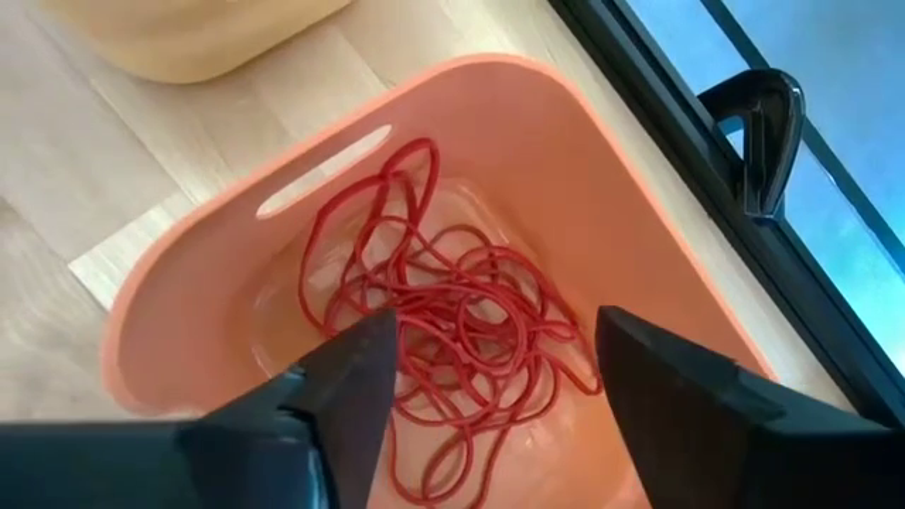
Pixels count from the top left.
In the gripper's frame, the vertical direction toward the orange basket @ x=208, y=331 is down.
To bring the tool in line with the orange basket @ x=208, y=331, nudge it left.
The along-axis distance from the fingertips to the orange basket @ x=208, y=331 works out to 3.3 centimeters.
